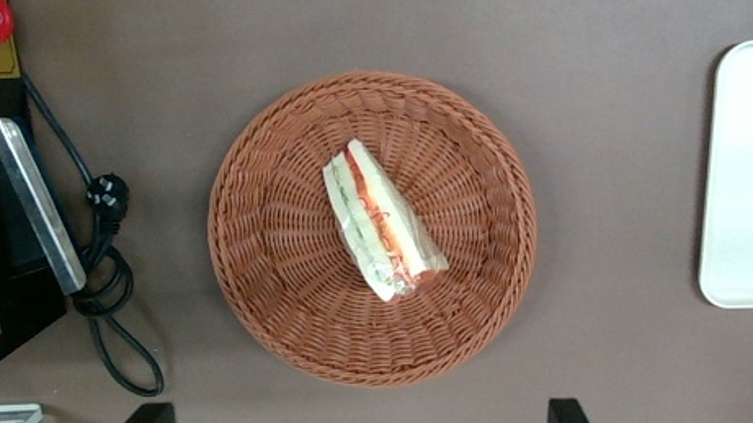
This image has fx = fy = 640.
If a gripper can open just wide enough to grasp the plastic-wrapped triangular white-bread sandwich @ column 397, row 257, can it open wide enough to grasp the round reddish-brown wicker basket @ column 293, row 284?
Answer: No.
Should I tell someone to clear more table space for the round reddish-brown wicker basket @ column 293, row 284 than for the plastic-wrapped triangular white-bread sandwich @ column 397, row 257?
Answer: Yes.
